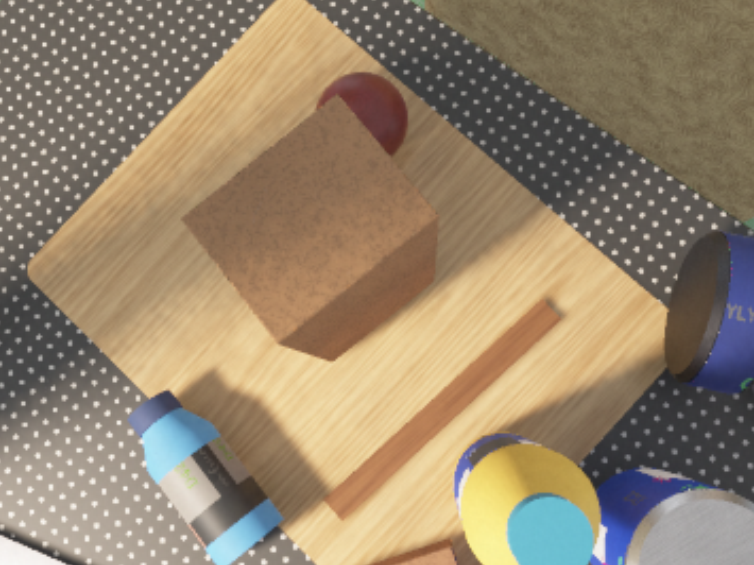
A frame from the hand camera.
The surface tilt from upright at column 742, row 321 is 76 degrees.
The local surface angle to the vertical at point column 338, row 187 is 90 degrees.
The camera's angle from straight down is 9 degrees.
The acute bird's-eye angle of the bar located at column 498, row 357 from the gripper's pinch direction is 43 degrees.
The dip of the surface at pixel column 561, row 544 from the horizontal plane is 0 degrees.
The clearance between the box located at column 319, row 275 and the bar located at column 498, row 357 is 5 cm.
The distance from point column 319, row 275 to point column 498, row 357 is 20 cm.
